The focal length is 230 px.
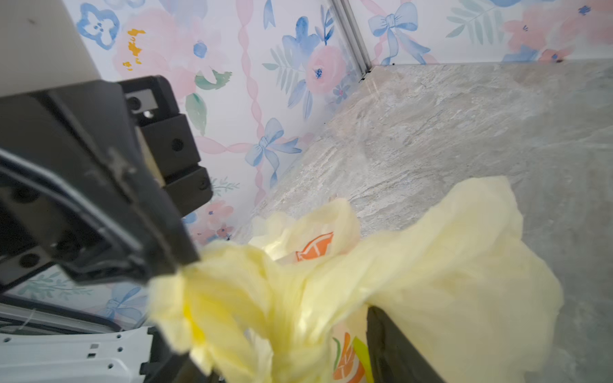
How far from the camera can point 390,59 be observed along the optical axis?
25.61 inches

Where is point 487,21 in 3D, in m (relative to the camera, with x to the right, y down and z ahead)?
(0.341, -0.300, 0.440)

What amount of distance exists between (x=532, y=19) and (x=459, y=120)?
0.595 ft

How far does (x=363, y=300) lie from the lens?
8.4cm

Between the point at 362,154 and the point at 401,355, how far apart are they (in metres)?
0.481

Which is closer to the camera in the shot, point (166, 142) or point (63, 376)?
point (166, 142)

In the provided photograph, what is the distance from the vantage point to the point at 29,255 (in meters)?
0.086

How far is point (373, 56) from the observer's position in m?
0.683

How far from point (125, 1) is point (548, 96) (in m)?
0.726

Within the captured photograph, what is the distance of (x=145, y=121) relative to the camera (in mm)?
115

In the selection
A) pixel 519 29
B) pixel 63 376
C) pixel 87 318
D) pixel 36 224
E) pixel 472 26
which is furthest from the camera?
pixel 87 318

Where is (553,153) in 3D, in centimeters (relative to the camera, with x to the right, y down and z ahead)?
(34.2, -4.9, 32.9)

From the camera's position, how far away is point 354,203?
1.519 feet

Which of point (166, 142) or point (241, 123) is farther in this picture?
point (241, 123)

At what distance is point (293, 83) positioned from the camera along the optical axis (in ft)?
2.072

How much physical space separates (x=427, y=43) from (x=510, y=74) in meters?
0.193

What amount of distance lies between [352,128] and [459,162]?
0.265 m

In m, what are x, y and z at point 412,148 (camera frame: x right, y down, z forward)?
(0.208, -0.080, 0.459)

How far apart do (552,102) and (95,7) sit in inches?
29.84

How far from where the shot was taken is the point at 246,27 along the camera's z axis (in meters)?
0.518

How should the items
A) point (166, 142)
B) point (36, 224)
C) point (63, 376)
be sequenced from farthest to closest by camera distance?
point (63, 376), point (166, 142), point (36, 224)

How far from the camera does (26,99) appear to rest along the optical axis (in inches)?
2.36

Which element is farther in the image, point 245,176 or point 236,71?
point 245,176
